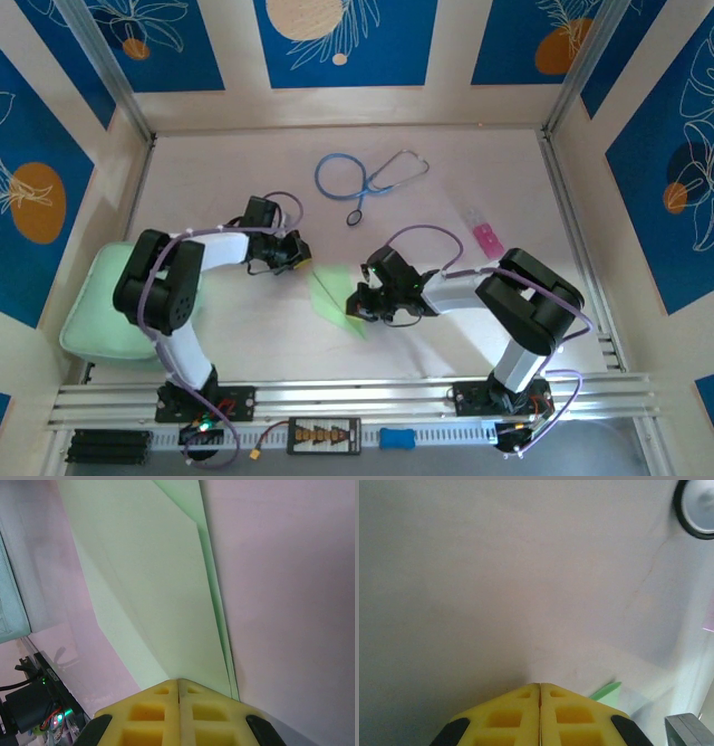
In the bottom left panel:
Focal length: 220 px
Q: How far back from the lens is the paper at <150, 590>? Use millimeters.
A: 89 mm
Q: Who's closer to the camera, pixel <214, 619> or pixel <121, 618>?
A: pixel <214, 619>
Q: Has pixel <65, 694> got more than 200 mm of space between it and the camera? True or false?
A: true
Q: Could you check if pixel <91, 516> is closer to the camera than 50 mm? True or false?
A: false
